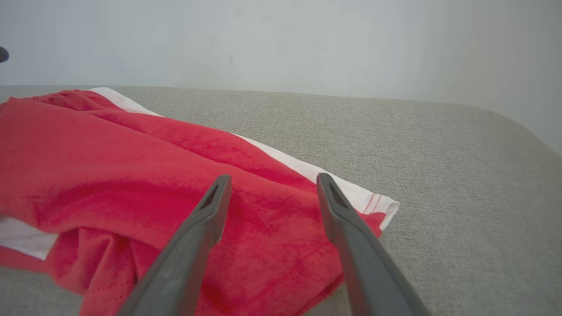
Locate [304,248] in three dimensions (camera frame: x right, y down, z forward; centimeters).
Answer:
(1.3, 4.1, 12.0)

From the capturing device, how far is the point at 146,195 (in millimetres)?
118

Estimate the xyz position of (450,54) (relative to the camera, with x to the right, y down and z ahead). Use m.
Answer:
(0.318, -0.228, 0.389)

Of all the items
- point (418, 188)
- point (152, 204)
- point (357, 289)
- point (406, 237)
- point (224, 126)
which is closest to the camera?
point (357, 289)

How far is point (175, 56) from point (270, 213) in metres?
0.487

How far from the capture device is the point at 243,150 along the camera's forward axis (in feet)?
0.507

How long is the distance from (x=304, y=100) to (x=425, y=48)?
29.0 cm

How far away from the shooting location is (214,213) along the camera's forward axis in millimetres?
84

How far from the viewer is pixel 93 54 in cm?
47.0

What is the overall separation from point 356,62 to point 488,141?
275mm

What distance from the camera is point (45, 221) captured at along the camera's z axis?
0.111 meters

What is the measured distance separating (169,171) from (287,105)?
19.3cm

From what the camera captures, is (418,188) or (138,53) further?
(138,53)

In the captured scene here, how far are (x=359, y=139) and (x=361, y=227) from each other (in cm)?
16.5

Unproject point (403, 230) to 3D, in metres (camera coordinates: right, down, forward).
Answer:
(0.084, 0.038, 0.146)

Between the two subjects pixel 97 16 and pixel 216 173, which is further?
pixel 97 16

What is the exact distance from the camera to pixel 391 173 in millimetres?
186

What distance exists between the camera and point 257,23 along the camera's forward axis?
399 mm

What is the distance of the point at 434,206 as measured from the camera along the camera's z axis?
162 millimetres

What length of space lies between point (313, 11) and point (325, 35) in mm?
45

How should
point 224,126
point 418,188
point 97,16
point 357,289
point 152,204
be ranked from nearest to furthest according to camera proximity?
point 357,289
point 152,204
point 418,188
point 224,126
point 97,16

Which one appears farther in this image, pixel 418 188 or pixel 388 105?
pixel 388 105

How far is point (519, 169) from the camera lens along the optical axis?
0.204 meters
